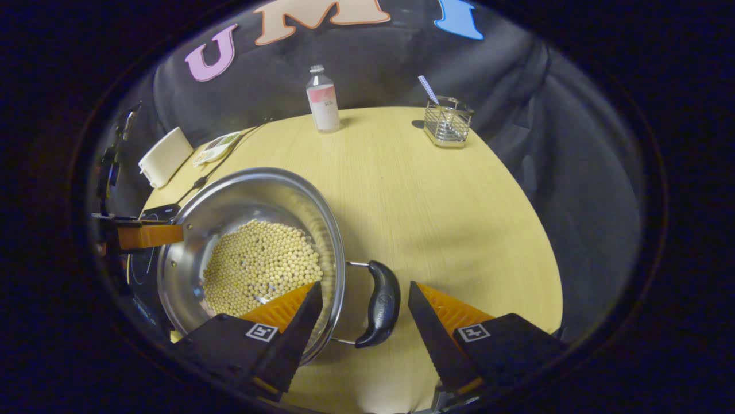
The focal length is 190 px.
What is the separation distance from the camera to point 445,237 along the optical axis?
0.754 ft

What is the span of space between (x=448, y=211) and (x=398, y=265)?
0.12m

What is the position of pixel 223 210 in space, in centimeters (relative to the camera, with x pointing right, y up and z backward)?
(-21.2, 0.1, -20.8)

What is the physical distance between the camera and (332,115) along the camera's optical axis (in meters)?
0.38

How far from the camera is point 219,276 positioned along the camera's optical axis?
181 mm

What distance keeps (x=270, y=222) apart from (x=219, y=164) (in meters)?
0.34

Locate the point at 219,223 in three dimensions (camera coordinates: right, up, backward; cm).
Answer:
(-22.5, -2.0, -21.0)

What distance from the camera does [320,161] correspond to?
0.34 meters

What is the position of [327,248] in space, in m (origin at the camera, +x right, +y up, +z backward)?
(-0.042, -0.043, -0.180)

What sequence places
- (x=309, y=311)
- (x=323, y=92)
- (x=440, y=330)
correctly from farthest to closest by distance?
(x=323, y=92) > (x=309, y=311) > (x=440, y=330)

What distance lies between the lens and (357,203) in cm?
27.2

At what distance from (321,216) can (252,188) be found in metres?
0.12

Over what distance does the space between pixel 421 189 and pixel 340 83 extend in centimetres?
47.1

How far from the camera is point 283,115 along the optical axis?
51.2 cm

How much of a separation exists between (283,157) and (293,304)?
35.6 cm

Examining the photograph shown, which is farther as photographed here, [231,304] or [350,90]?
[350,90]

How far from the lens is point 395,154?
0.35 metres

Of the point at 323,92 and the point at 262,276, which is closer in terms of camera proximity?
the point at 262,276

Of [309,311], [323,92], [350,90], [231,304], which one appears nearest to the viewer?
[309,311]

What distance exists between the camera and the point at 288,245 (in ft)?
0.69

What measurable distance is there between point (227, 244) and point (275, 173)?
144mm

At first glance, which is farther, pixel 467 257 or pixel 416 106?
pixel 416 106

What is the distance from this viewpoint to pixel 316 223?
0.621ft
